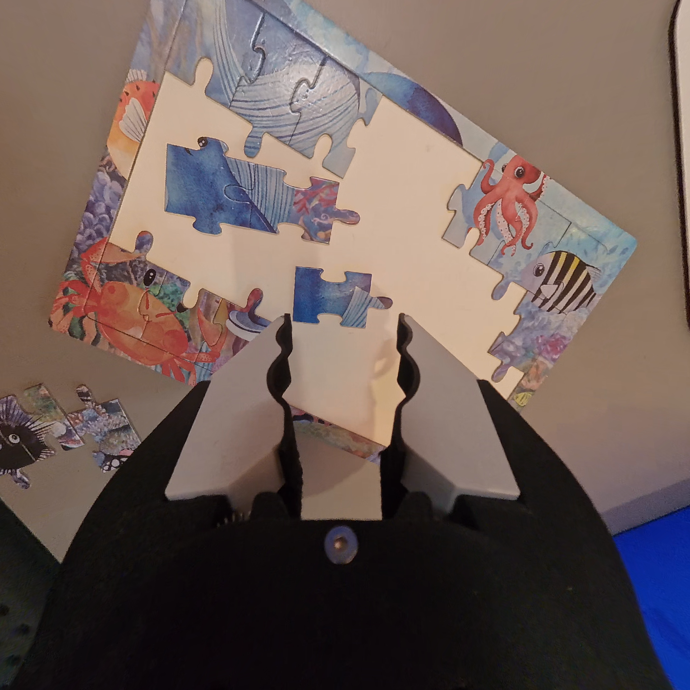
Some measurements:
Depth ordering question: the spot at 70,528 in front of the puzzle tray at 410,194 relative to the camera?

No

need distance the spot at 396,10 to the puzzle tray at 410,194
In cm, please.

They're about 8.6 cm apart.

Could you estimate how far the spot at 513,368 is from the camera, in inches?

Close to 8.0 in.

